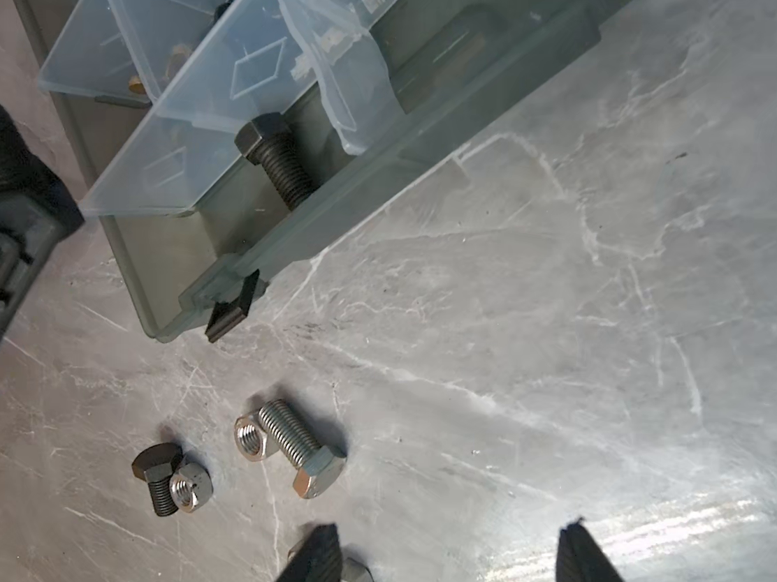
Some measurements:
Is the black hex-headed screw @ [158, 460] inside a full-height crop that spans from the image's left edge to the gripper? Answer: Yes
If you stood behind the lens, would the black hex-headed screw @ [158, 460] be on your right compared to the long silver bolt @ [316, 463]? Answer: No
